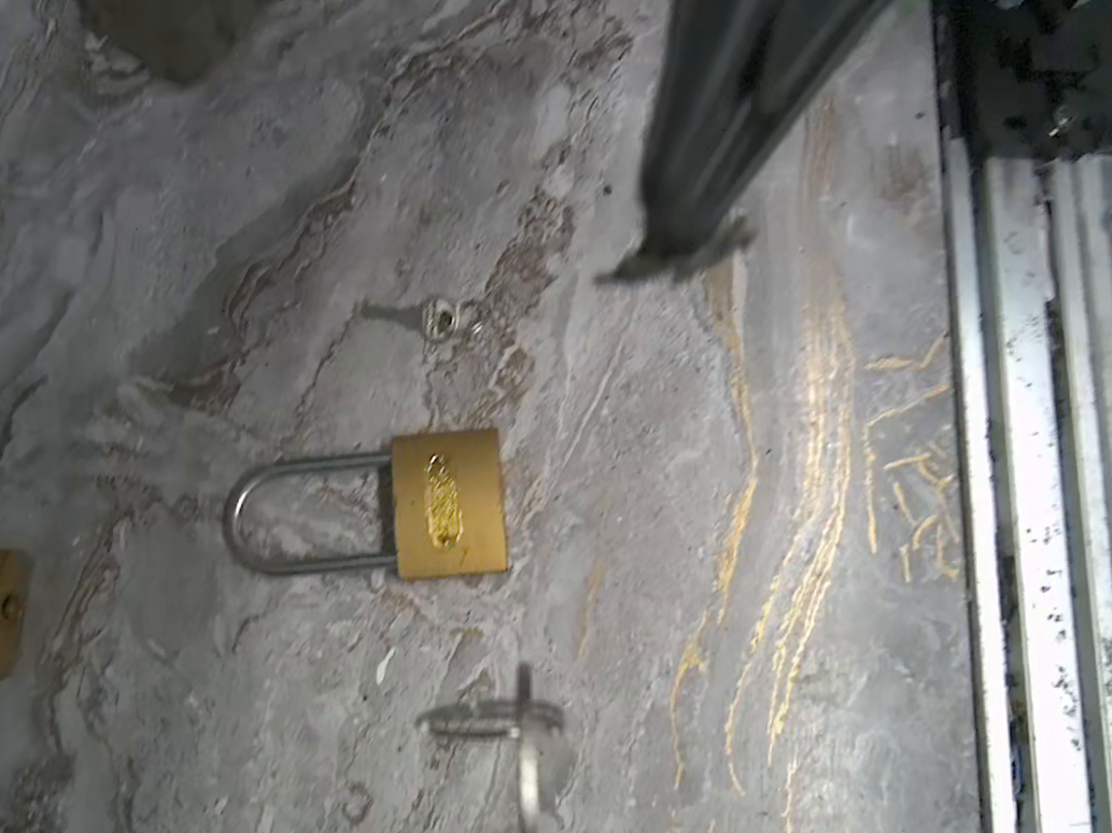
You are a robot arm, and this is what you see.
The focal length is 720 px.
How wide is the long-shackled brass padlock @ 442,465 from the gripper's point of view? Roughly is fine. 0.05 meters
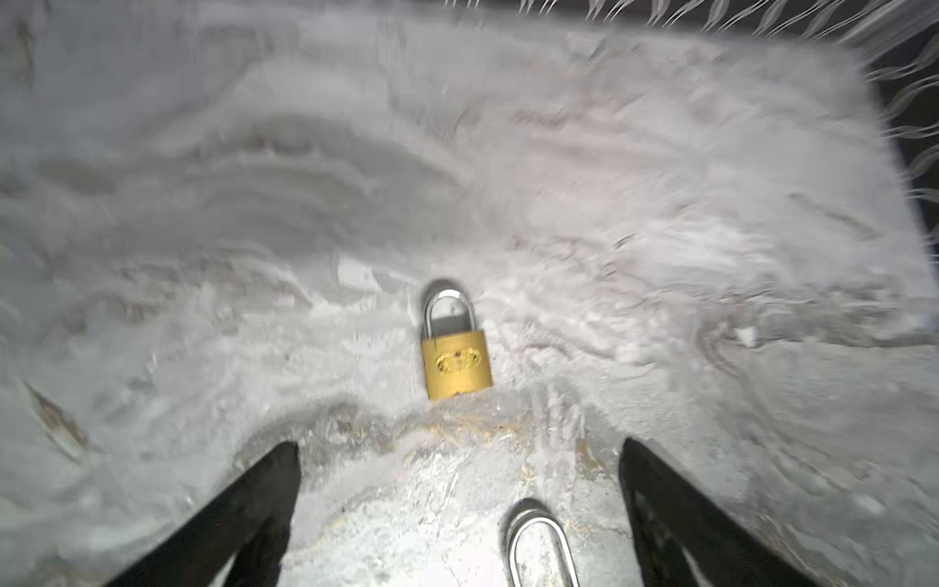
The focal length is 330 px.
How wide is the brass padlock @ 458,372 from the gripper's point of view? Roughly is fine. 0.05 meters
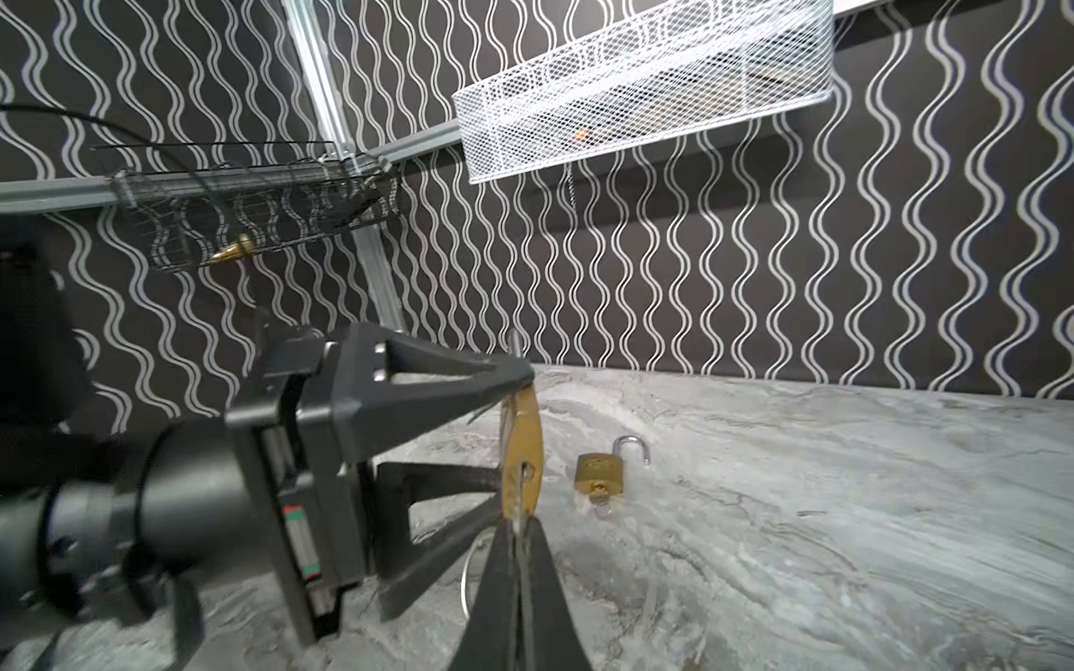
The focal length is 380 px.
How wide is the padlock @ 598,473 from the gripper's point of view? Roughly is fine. 0.05 meters
